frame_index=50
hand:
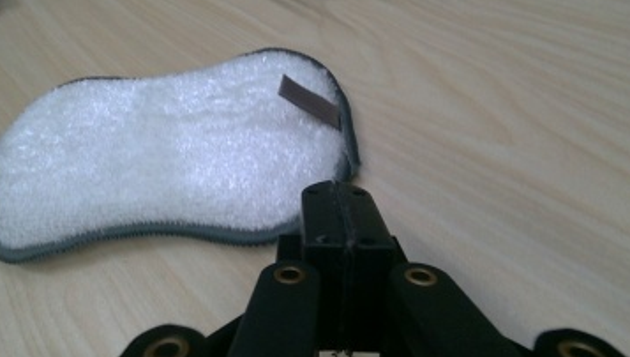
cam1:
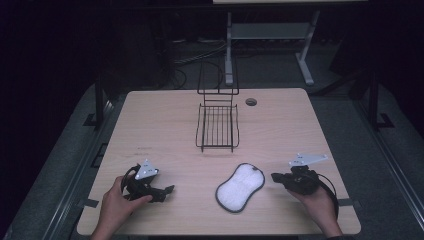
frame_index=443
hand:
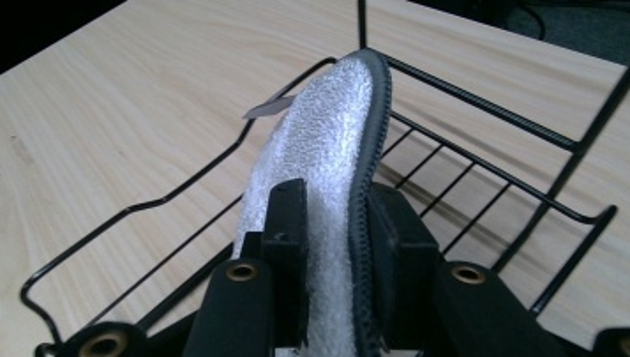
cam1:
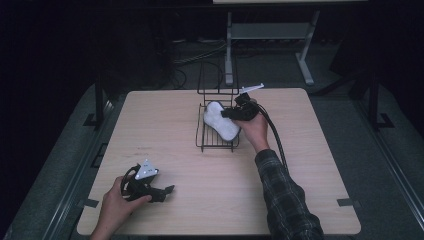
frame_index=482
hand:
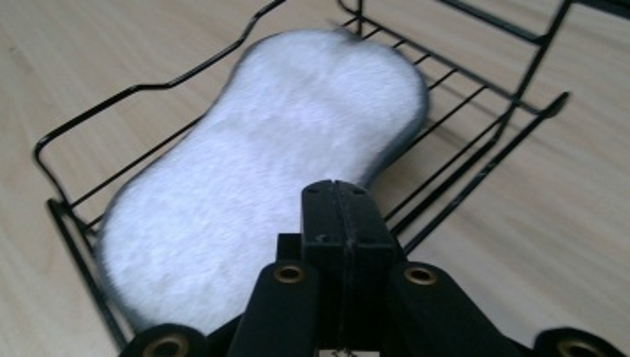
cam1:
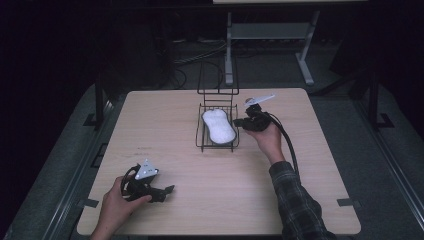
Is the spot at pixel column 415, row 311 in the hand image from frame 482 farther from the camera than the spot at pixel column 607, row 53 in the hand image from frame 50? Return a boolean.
False
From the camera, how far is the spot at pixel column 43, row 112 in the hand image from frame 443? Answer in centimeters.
32.3
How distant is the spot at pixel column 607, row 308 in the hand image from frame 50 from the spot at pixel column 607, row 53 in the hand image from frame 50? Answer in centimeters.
11.8
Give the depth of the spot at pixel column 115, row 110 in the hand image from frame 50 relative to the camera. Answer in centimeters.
17.1
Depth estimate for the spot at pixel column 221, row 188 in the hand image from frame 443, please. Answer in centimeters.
24.0
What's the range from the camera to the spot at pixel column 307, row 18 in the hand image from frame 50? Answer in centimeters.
21.6
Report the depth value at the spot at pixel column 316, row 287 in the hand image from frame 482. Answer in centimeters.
6.7
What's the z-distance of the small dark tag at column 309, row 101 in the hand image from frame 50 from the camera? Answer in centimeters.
15.3
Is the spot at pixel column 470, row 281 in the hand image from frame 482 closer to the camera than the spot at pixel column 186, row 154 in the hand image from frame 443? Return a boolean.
True
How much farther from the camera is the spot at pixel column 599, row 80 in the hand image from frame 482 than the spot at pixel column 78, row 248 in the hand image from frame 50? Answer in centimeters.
7.7
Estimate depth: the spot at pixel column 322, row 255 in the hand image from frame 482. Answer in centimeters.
7.5
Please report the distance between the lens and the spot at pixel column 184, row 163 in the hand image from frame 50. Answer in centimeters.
15.2
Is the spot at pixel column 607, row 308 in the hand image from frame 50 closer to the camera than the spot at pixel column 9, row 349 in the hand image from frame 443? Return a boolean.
True
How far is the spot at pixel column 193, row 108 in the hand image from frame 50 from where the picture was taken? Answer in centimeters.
16.6
